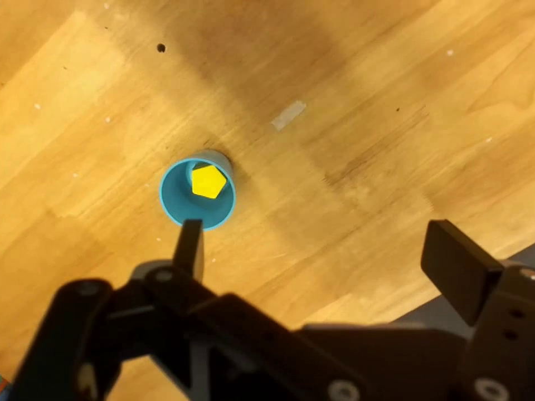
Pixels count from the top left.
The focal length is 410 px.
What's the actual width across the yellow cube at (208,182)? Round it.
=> About 4 cm
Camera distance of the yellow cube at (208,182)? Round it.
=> About 46 cm
